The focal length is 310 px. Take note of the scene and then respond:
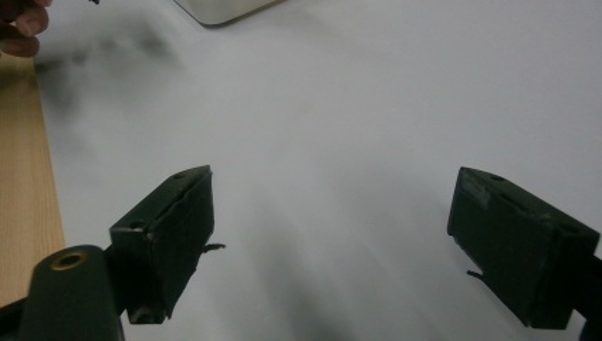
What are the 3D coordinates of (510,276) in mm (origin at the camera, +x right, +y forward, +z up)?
(50, 73, -25)

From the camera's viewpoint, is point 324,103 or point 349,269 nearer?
point 349,269

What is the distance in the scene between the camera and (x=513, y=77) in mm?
196

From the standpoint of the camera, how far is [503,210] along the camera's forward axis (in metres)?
0.075

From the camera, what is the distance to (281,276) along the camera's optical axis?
0.136 meters

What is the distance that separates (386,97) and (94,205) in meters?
0.189

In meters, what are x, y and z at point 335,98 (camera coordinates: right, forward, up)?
(0.023, 0.205, 0.047)

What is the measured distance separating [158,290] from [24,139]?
10.85 inches

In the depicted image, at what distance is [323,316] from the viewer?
12.4 cm

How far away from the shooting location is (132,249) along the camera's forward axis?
6.2cm

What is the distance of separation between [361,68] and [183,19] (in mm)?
197

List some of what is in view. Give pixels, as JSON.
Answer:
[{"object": "bin", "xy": [219, 7]}]

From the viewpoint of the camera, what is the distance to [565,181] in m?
0.147

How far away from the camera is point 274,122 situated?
0.198 meters

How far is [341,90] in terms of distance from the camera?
209mm

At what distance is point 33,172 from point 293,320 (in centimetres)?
22.8

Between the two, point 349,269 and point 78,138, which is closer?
point 349,269

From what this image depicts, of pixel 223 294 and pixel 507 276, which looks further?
pixel 223 294
